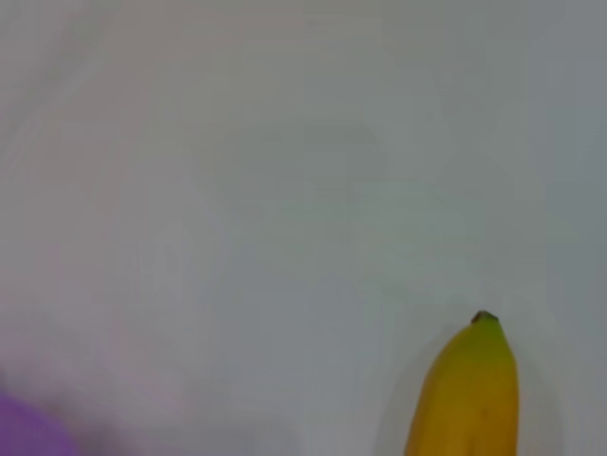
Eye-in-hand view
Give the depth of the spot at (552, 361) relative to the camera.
That's 9.0 inches.

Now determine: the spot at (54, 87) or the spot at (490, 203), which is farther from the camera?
The spot at (54, 87).

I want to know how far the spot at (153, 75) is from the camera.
13.9 inches from the camera.

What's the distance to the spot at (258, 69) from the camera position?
13.6 inches or so.

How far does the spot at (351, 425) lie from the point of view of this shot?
About 8.9 inches from the camera.

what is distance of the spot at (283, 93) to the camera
Roughly 13.0 inches from the viewpoint.

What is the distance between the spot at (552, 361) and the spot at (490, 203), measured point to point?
It comes to 3.1 inches.

